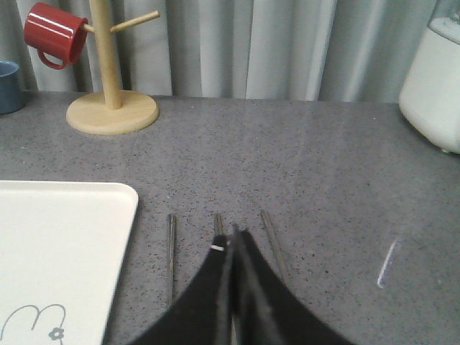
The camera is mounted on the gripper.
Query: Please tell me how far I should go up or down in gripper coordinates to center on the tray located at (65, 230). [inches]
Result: 5.2 down
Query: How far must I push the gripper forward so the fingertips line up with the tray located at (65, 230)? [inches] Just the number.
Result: 9.4
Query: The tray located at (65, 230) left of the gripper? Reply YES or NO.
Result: YES
